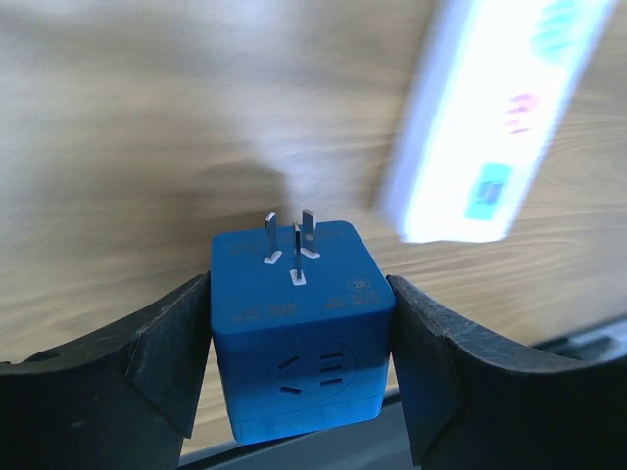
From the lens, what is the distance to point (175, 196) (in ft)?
0.546

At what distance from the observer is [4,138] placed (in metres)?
0.131

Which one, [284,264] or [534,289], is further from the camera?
[534,289]

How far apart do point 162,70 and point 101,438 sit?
0.126 metres

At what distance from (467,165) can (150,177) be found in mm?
153

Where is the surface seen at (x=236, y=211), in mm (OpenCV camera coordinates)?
(-38, -14, 183)

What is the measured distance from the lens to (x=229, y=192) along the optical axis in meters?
0.177

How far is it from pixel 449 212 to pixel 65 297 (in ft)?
0.618

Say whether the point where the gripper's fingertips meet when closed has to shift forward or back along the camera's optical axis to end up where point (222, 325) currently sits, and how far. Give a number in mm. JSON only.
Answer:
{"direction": "back", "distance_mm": 35}

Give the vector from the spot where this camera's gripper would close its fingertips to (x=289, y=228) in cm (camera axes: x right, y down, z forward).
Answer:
(-0.5, -2.1, 0.6)

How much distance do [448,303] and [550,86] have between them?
16.2cm

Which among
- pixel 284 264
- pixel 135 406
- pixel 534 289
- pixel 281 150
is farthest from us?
pixel 534 289

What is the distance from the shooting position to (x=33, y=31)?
0.404 ft

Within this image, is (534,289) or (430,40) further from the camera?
(534,289)

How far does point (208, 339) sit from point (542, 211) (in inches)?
11.03

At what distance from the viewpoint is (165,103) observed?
0.149 metres

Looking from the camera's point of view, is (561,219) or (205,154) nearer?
(205,154)

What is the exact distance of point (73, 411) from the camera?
0.205 ft

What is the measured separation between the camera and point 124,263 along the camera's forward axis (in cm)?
16.8

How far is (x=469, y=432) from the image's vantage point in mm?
71

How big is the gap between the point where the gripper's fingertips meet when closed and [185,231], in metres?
0.063

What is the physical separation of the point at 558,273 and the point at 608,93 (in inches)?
6.41

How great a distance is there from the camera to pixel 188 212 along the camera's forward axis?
0.172 m

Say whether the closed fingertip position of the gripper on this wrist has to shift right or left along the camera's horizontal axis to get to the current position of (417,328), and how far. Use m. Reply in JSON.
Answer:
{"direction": "right", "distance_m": 0.033}

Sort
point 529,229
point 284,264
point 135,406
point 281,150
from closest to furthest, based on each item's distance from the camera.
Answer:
point 135,406
point 284,264
point 281,150
point 529,229

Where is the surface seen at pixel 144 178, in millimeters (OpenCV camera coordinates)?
(-71, -25, 157)

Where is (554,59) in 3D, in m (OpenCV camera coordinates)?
(0.122, -0.093, 0.194)
